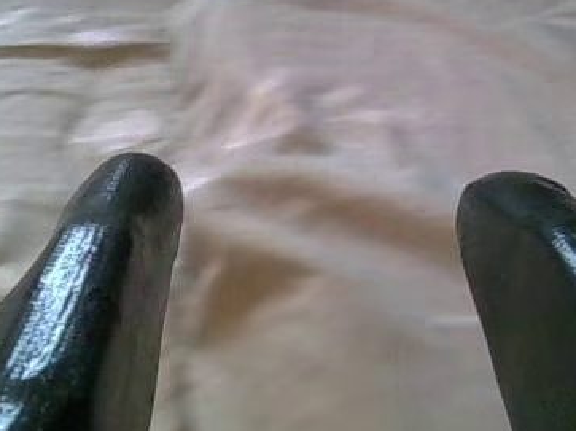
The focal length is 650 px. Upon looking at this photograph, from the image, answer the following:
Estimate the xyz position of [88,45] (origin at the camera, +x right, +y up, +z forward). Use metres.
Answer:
(-0.202, 0.172, 0.628)

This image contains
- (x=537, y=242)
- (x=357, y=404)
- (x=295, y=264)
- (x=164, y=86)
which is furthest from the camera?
(x=164, y=86)

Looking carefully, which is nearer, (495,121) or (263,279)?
(263,279)

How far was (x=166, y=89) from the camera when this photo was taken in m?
0.584

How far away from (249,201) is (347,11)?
23.6cm

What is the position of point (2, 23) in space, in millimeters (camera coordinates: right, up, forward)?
(-299, 201, 644)

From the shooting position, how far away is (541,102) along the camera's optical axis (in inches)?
16.14

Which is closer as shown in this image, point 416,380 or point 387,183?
point 416,380

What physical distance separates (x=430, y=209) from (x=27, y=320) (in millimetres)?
288

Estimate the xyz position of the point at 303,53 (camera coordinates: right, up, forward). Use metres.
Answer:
(0.011, 0.119, 0.463)

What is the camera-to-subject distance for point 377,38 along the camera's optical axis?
1.565 ft

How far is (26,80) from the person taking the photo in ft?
1.899

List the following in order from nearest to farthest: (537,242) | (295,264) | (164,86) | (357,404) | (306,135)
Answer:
(537,242)
(357,404)
(295,264)
(306,135)
(164,86)

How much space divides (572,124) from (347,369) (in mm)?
228

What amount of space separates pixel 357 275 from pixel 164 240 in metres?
0.218

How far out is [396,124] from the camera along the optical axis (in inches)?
15.61

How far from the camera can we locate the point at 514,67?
1.442 ft

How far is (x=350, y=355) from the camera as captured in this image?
10.77 inches

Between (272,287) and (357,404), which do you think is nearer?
(357,404)

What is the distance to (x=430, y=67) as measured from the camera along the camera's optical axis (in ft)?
1.464

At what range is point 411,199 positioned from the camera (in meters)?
0.337

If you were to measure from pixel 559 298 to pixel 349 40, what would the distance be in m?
0.427

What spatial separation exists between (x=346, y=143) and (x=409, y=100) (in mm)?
68
